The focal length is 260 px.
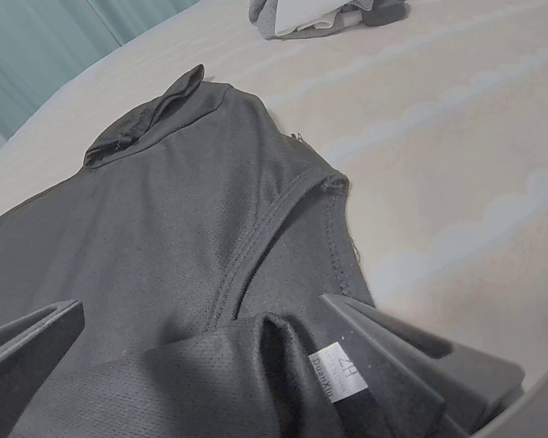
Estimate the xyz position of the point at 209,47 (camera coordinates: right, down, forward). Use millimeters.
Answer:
(-88, -266, 339)

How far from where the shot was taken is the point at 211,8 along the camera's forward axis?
58.5 cm

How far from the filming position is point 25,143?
48.6cm

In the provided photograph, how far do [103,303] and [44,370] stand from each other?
7.8cm

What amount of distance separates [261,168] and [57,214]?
0.21 metres

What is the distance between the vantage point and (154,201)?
165mm

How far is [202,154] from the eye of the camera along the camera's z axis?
0.576ft

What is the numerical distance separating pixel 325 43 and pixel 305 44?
0.074 ft

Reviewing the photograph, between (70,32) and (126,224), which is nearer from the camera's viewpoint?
(126,224)

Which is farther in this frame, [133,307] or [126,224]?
[126,224]

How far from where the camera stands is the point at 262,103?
170 mm

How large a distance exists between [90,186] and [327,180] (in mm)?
212

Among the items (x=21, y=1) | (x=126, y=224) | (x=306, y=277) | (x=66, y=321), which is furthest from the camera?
(x=21, y=1)

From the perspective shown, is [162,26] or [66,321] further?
[162,26]

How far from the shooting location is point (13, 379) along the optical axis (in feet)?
0.14

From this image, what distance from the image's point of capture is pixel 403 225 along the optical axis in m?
0.12

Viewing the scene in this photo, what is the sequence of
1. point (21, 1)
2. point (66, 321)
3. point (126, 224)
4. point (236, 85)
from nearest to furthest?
point (66, 321) < point (126, 224) < point (236, 85) < point (21, 1)

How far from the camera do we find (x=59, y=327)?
64mm

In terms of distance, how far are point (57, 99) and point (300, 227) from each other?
3.720 feet

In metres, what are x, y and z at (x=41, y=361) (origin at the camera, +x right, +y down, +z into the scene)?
(-0.065, 0.048, 0.054)

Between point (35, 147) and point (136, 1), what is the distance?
3.840 feet

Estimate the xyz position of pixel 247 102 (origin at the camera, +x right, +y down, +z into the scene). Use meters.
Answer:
(-0.017, -0.084, 0.177)

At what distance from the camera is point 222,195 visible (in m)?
0.15
